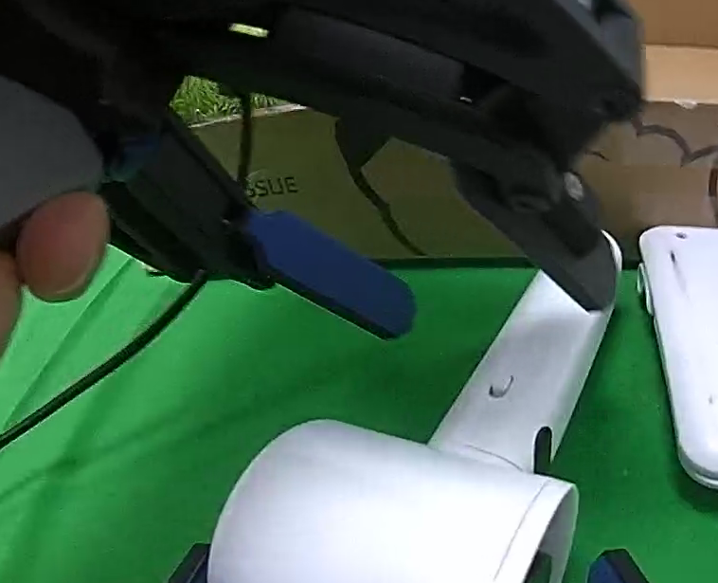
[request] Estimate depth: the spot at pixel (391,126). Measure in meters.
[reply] The spot at pixel (391,126) sits about 0.095 meters away.
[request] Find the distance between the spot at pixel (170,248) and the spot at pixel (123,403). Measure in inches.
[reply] About 4.5 inches, straight-line.
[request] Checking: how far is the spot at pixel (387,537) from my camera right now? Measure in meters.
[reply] It's about 0.090 meters away.
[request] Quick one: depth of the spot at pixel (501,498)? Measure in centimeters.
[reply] Around 9.2 centimeters.
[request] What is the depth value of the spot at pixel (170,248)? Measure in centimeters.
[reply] It's about 14.2 centimeters away.
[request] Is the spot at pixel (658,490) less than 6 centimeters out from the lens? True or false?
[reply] false
